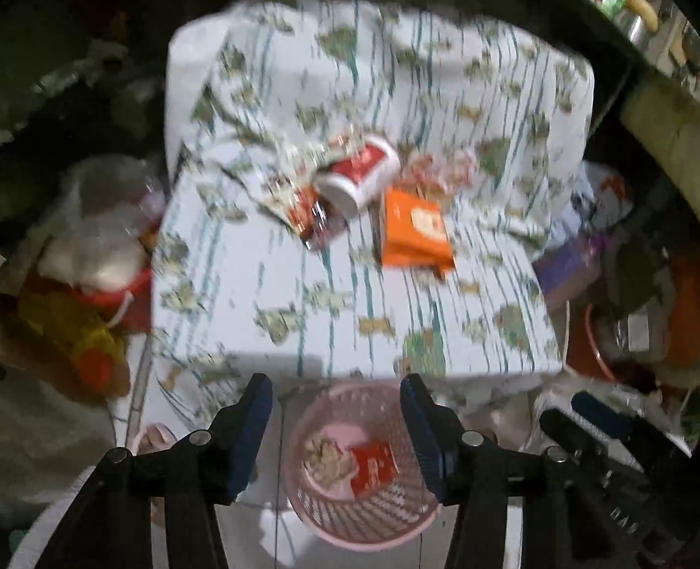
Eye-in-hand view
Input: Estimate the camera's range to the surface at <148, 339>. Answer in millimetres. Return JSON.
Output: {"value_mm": 515}
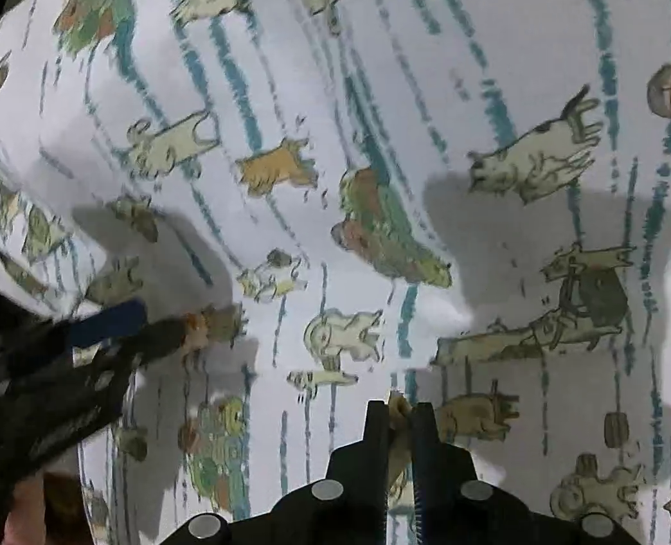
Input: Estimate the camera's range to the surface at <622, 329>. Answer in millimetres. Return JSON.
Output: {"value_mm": 141}
